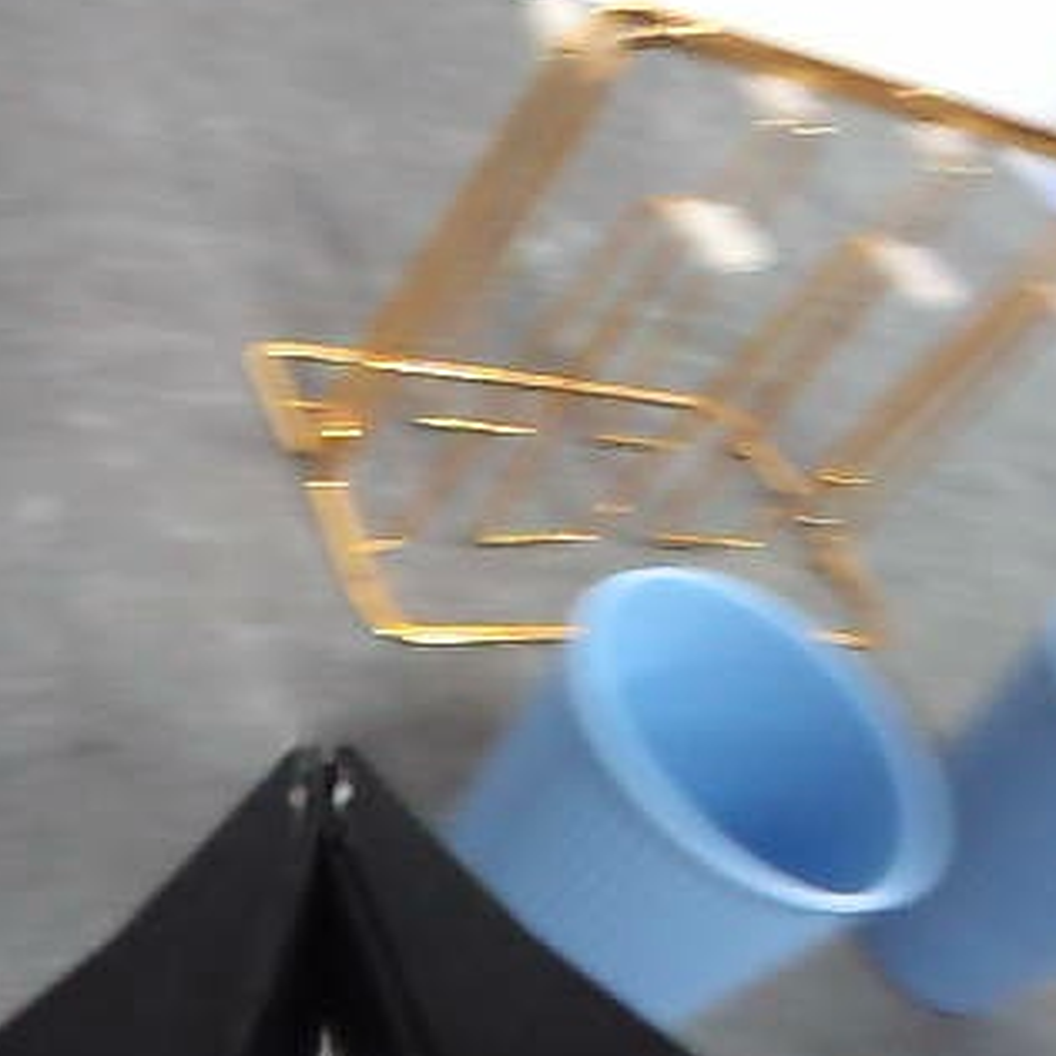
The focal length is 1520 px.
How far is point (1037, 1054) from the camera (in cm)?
43.5
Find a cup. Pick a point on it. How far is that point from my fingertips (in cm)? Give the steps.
Where the fingertips would meet: pixel (319, 798), depth ~ 13.3 cm
Cup: pixel (759, 792), depth ~ 34.6 cm
Forward = object depth - fingertip depth = 34.6 - 13.3 = 21.3 cm
Right of the fingertips ~ 10.0 cm
Down from the fingertips ~ 4.2 cm
Straight-line distance = sqrt(forward**2 + right**2 + down**2) = sqrt(21.3**2 + 10.0**2 + 4.2**2) = 23.9 cm
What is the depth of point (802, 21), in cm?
100.9
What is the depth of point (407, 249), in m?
0.60
